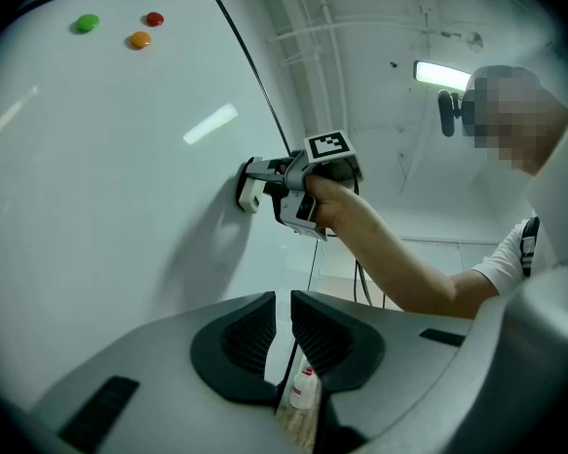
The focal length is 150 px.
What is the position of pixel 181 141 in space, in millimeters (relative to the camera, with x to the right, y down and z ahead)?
(-142, -118, 160)

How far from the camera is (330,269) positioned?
213.3 cm

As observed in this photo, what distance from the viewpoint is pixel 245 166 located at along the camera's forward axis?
283mm

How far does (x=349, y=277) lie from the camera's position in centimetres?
201.9

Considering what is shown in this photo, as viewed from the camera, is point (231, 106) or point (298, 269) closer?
point (231, 106)

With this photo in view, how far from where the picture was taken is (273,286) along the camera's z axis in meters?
0.433

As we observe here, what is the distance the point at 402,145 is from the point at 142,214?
2892 millimetres

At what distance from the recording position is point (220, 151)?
0.227 m

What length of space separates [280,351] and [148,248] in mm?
622

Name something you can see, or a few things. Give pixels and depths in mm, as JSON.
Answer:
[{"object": "eraser", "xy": [250, 184], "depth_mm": 264}]

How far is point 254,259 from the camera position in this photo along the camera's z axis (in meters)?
0.338

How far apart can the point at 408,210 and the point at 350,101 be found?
1.918 m

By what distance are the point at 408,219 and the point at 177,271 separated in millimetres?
2832

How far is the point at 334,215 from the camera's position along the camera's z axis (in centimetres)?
20.0

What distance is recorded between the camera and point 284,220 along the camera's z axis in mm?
206

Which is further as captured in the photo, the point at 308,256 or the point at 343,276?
the point at 343,276

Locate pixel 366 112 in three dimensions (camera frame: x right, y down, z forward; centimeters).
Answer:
(115.4, -156.6, 155.6)

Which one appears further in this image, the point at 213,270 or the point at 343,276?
the point at 343,276
